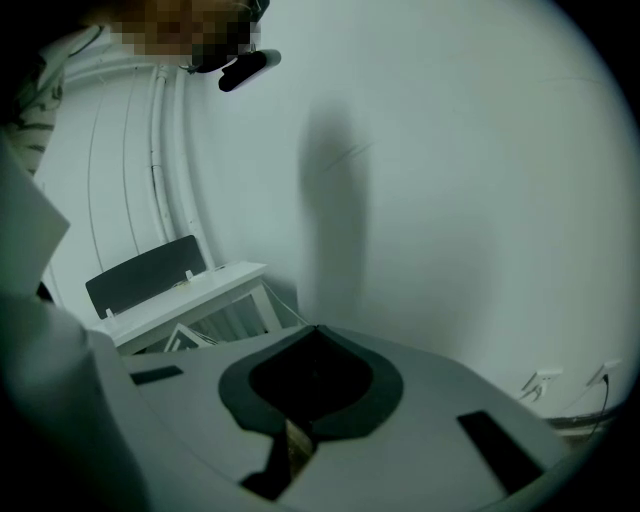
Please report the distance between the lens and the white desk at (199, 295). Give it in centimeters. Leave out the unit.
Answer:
37.0
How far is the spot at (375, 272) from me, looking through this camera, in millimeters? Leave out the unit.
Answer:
362
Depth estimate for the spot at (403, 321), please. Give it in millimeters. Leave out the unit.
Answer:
355
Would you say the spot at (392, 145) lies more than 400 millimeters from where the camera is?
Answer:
no
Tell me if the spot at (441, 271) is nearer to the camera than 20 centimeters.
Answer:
no
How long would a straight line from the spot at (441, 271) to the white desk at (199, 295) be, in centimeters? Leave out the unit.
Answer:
61.1
